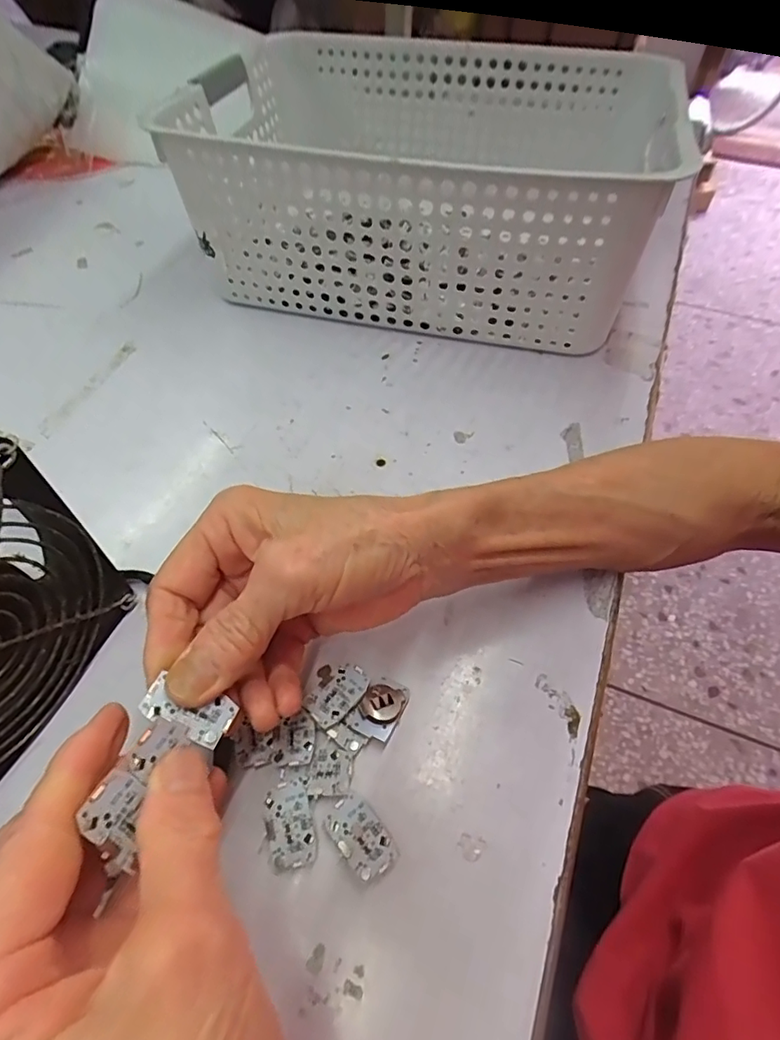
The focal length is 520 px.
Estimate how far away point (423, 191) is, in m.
0.368
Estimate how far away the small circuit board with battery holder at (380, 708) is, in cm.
23.3
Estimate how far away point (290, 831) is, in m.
0.203
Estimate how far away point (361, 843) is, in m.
0.202
